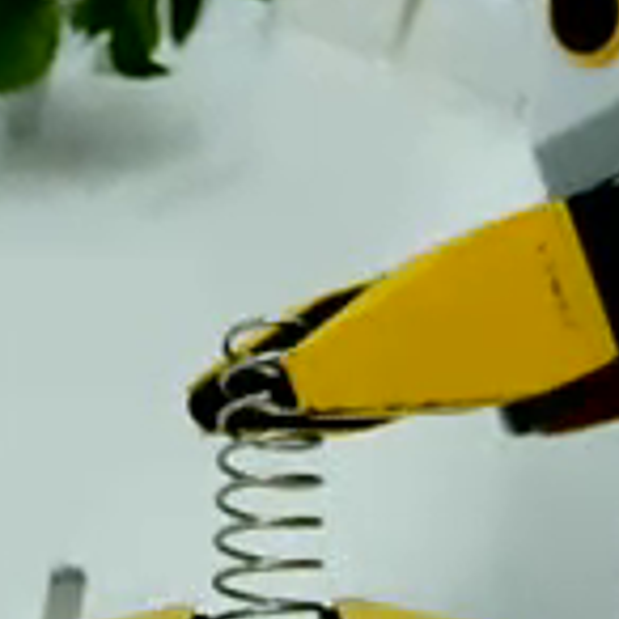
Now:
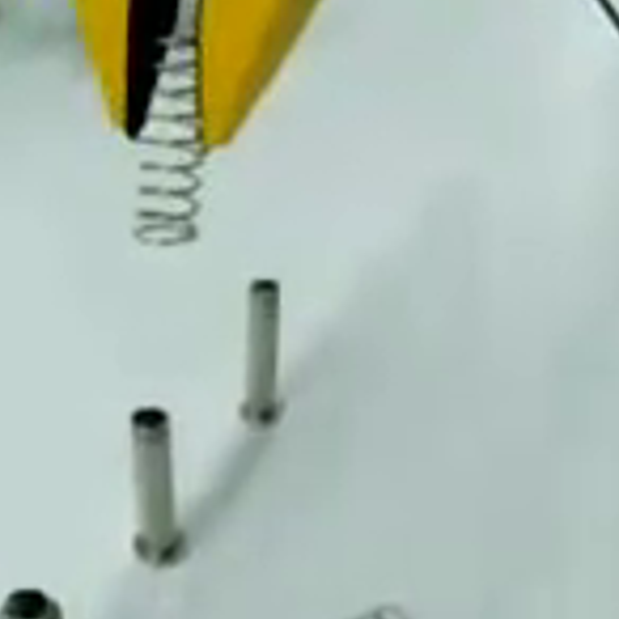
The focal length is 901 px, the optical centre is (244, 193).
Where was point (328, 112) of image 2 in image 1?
[203, 287]
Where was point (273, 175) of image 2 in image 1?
[132, 357]
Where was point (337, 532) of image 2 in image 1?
out of view
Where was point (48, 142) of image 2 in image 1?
out of view
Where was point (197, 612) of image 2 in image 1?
out of view
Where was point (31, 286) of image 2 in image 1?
out of view
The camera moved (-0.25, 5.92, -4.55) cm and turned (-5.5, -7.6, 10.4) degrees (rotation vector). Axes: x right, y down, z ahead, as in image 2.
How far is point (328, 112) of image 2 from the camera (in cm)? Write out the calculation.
Match in image 1: (203, 287)
Lens distortion: small
Corrected for the turn = (203, 287) rotated by (5.5, 7.6, -10.4) degrees = (332, 196)
Disparity in y = 196 - 112 = 84 px
Pixels from centre = 196 - 193 = 3 px
Depth = (focal length * move down - pixels from centre * move ahead) / disparity = (901 * 5.92 - 3 * (-4.55)) / 84 = (5333.92 - (-13.65)) / 84 = 5347.57 / 84 = 63.7 cm
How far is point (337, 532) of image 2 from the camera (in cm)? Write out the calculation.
Match in image 1: out of view, so can't triangulate
Depth ≈ 29.1 cm
